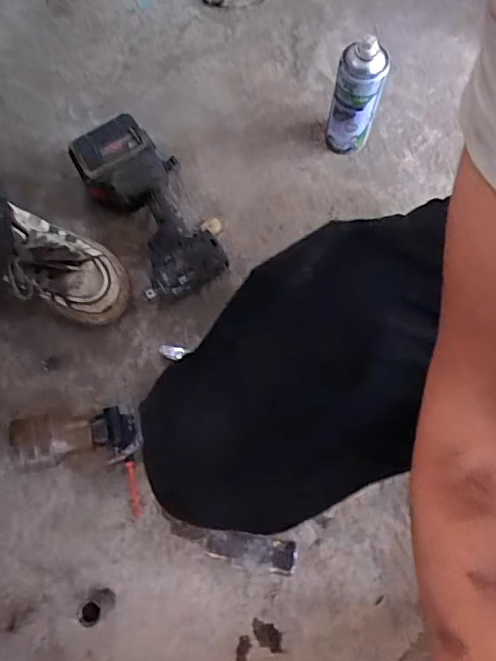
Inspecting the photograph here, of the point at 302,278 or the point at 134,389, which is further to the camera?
the point at 134,389

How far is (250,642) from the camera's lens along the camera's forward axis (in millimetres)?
609

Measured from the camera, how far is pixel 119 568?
0.652 metres

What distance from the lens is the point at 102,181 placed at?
72.2 centimetres

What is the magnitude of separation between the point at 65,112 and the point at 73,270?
324 mm

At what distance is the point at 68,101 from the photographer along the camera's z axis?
0.857 metres

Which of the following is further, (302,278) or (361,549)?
(361,549)

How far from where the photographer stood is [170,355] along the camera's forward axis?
0.713 metres

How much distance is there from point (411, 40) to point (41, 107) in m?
0.647

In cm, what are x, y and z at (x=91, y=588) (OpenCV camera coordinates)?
(-20.2, 33.3, 64.5)

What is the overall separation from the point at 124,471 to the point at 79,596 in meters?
0.162

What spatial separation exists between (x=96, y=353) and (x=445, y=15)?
82.4 cm

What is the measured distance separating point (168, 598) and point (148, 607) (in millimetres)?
28

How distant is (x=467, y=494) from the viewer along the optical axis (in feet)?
0.711

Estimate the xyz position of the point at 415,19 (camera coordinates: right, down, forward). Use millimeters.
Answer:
(289, -537, 862)

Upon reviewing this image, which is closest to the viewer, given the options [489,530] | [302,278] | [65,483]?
[489,530]

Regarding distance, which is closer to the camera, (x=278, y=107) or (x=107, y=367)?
(x=107, y=367)

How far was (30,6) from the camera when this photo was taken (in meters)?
0.933

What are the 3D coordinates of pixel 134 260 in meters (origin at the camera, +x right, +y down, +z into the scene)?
(-0.176, -0.108, 0.771)

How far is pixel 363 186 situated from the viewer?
79.3cm

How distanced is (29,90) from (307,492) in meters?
0.860

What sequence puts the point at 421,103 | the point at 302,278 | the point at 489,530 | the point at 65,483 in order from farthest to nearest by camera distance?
the point at 421,103, the point at 65,483, the point at 302,278, the point at 489,530

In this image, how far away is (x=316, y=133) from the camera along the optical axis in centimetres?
84.5
